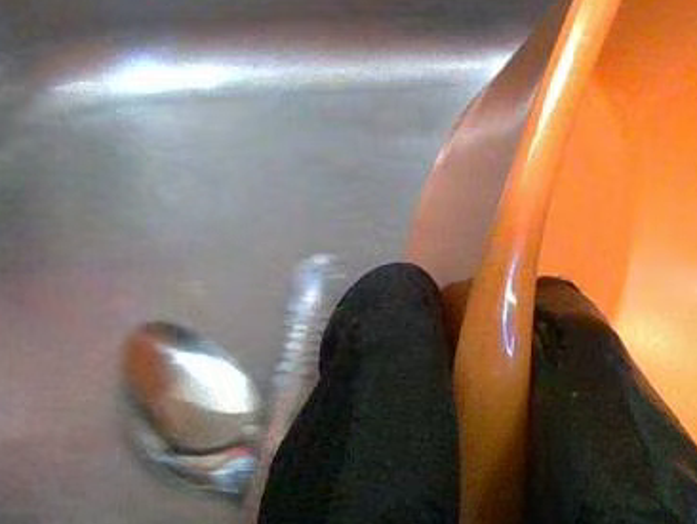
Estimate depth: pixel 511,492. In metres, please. The depth is 0.070 metres.
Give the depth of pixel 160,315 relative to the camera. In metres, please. 0.267 metres or so.
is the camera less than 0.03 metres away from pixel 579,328 no
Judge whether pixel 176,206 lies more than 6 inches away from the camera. yes
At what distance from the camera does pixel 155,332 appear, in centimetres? Pixel 155,332 sits about 26.2 centimetres away.
